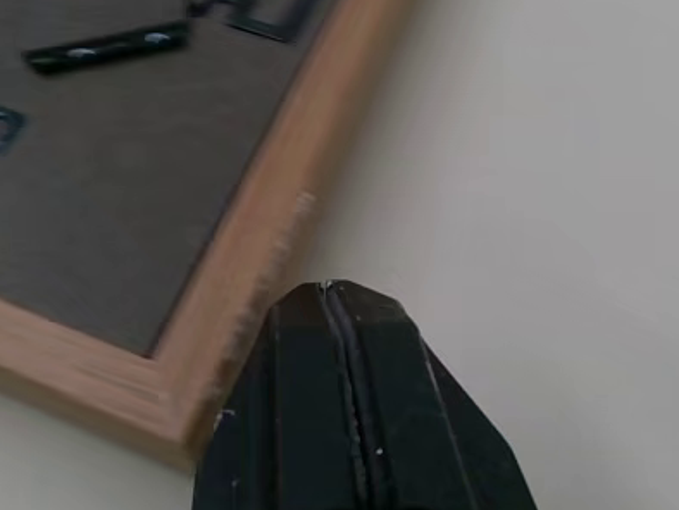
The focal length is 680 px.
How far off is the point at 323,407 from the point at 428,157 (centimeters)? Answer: 8.8
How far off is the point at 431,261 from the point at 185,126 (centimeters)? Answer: 5.2
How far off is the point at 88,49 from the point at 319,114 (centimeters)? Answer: 4.6
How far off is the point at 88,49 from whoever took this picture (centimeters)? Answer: 12.2
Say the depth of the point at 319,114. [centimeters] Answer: 11.6
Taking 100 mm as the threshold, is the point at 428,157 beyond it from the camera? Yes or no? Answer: yes
